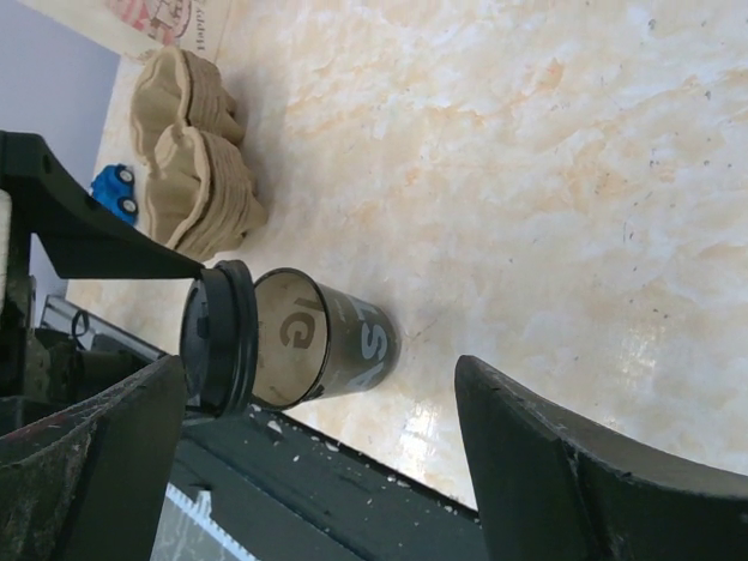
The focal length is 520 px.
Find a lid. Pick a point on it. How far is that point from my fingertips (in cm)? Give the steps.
Where the fingertips would meet: at (319, 363), depth ≈ 14.9 cm
Lid: at (218, 317), depth ≈ 25.1 cm
Forward = object depth − fingertip depth = 25.1 − 14.9 = 10.2 cm
Right of the fingertips ≈ -5.2 cm
Down from the fingertips ≈ -0.8 cm
Straight-line distance = √(forward² + right² + down²) = √(10.2² + (-5.2)² + (-0.8)²) = 11.5 cm
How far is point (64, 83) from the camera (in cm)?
78.6
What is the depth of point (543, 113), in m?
0.329
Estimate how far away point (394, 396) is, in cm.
37.2
